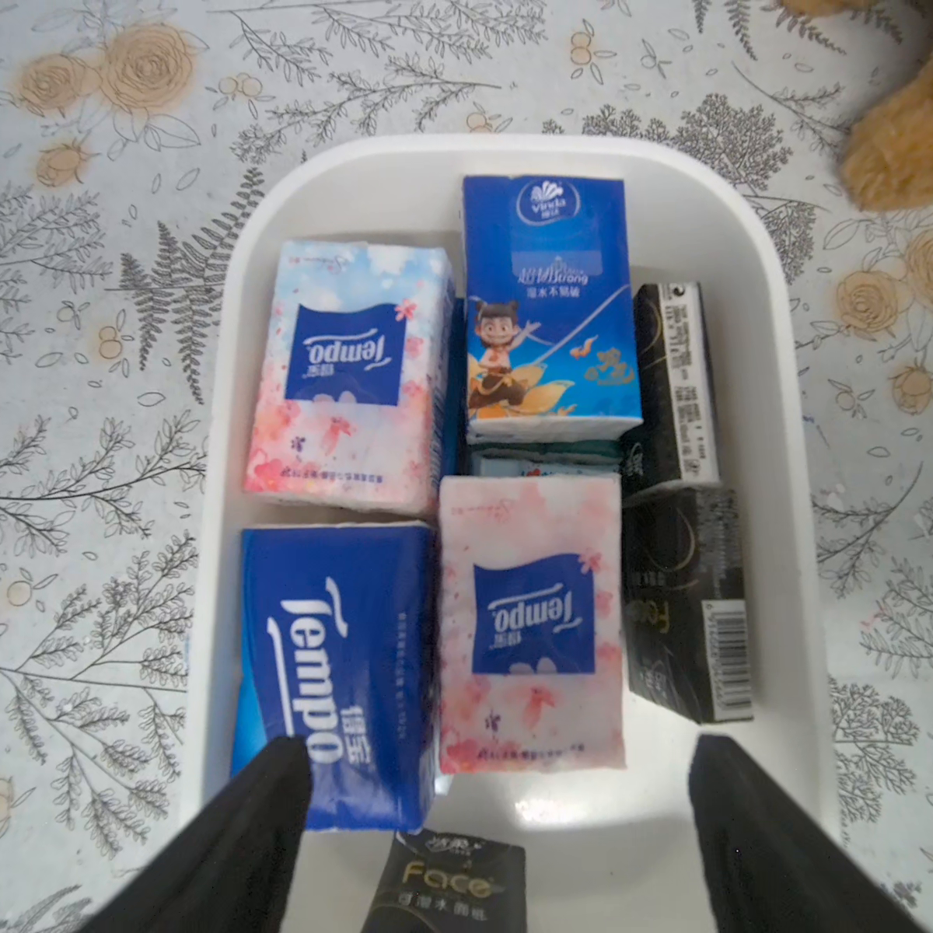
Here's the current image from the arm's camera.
Cam-frame end effector up/down to face the black packet near 447,883 - Down
the white storage box near 787,452 offset from fingertips - 7.9 centimetres to the right, then 2.6 centimetres up, then 7.0 centimetres forward
the black packet near 447,883 offset left or right of the fingertips - 1.6 centimetres to the left
